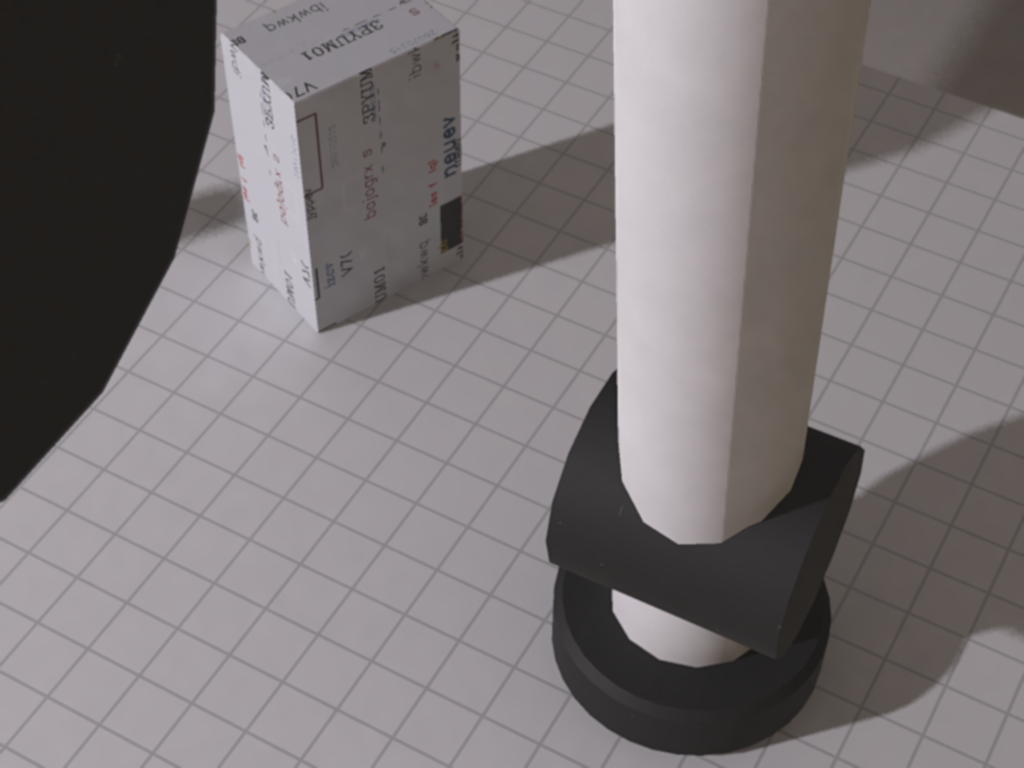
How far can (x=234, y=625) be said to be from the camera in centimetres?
82.9

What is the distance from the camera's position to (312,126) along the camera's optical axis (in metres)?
0.849

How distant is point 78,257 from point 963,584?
26.96 inches

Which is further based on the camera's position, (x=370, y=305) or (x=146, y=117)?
(x=370, y=305)

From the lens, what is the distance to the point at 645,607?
759mm

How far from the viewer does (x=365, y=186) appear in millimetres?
899

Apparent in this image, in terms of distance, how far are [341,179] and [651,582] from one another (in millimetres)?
281

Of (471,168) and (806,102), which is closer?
(806,102)

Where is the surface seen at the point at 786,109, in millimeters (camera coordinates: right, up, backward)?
(77, 77, -501)

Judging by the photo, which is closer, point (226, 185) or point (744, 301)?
point (744, 301)

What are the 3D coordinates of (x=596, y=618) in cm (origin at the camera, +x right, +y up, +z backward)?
(3.7, -10.3, -79.1)

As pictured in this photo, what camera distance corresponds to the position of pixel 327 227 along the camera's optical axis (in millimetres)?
901

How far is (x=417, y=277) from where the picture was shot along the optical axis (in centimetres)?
97.3

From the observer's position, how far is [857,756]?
78.7 centimetres

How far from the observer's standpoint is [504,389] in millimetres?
925

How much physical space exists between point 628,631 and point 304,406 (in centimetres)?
22.8

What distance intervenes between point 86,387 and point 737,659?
0.572 meters
